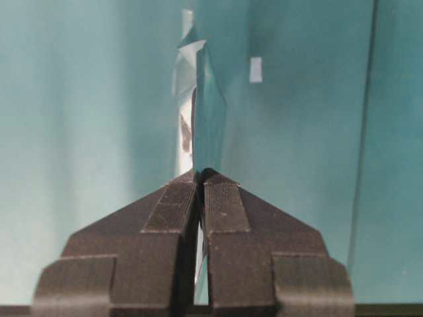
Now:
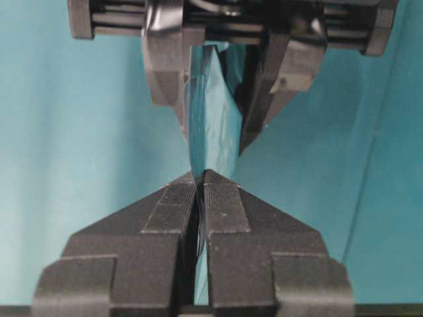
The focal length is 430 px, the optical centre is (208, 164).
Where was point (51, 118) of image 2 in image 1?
[65, 101]
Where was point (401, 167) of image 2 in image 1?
[401, 105]
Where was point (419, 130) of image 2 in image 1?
[413, 66]
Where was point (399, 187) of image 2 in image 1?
[402, 125]
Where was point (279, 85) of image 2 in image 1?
moved
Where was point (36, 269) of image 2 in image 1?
hidden
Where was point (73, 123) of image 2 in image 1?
[85, 103]
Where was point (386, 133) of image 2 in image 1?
[381, 73]
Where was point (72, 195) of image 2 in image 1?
[93, 170]
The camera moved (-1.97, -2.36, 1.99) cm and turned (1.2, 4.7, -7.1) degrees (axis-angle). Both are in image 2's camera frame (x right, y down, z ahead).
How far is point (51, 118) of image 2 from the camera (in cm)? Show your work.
Same point in image 1: (65, 101)
Lens distortion: small
Without the rotation = (65, 101) rotated by (-1.2, -4.7, 7.1) degrees = (34, 89)
Parallax in y = 89 − 118 = -29 px
Pixels from centre = 89 − 164 = -75 px
Depth = (focal length × move down − pixels from centre × move ahead) / parallax = (430 × (-2.36) − (-75) × 1.99) / (-29) = (-1014.8 − (-149.25)) / (-29) = -865.55 / (-29) = 29.8 cm
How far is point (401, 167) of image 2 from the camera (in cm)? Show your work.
Same point in image 1: (401, 105)
Lens distortion: small
Without the rotation = (401, 105) rotated by (-1.2, -4.7, 7.1) degrees = (365, 137)
Parallax in x = 365 − 401 = -36 px
Pixels from centre = 365 − 208 = 157 px
Depth = (focal length × move right − pixels from centre × move ahead) / parallax = (430 × (-1.97) − 157 × 1.99) / (-36) = (-847.1 − 312.43) / (-36) = -1159.53 / (-36) = 32.2 cm
